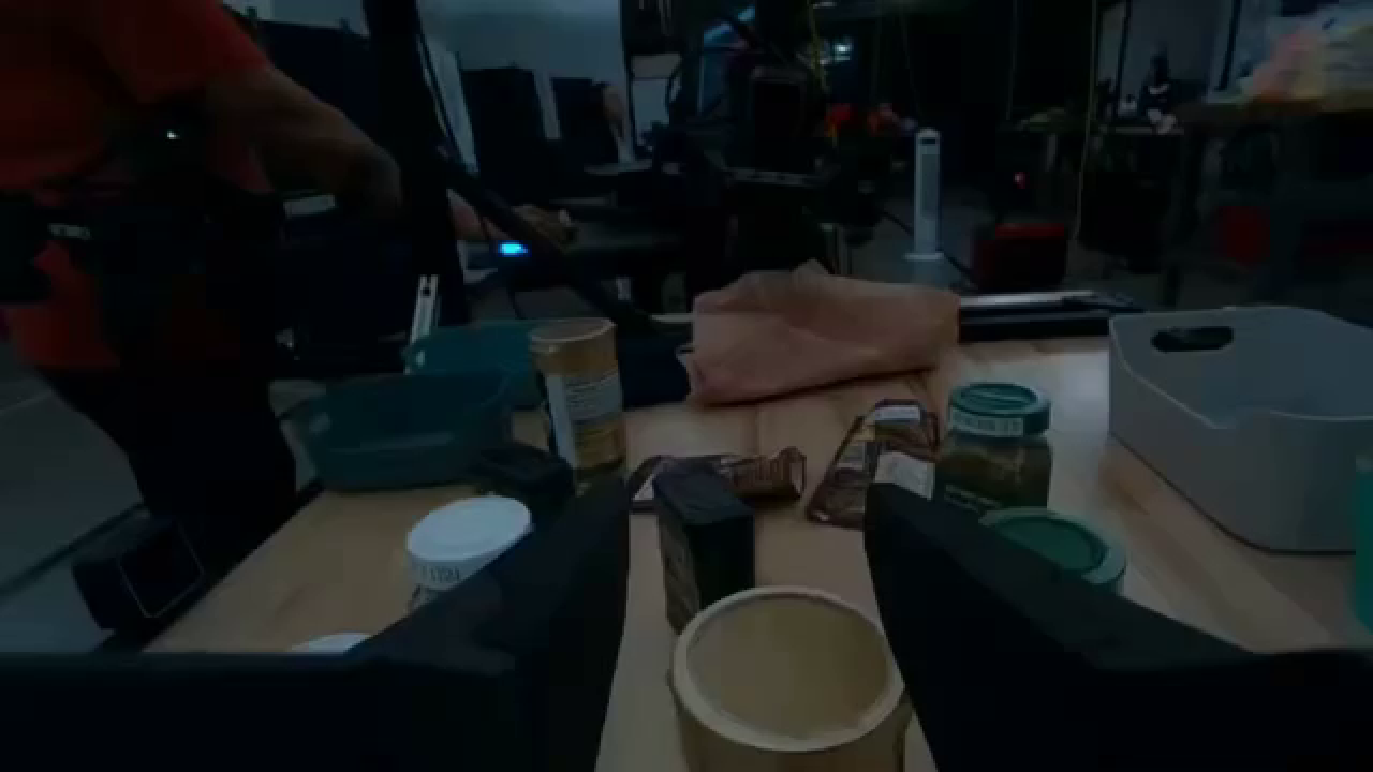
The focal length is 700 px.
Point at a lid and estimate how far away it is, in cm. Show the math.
Location: (994, 408)
Opposite edges: (951, 409), (1050, 409)
Size in the image = 1050 − 951 = 99 px
True size ≈ 4.2 cm
Depth = focal length × true size ÷ size in the image = 700 × 4.2 ÷ 99 = 29.7 cm
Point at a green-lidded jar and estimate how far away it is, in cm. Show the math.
Location: (994, 470)
Opposite edges: (940, 449), (1050, 449)
Size in the image = 1050 − 940 = 110 px
True size ≈ 4.9 cm
Depth = focal length × true size ÷ size in the image = 700 × 4.9 ÷ 110 = 31.2 cm
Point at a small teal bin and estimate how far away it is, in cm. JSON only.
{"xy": [479, 346], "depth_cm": 71.4}
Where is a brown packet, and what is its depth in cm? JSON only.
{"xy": [889, 447], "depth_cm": 48.3}
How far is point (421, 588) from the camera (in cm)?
24.3
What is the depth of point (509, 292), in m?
0.874
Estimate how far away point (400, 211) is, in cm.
73.2
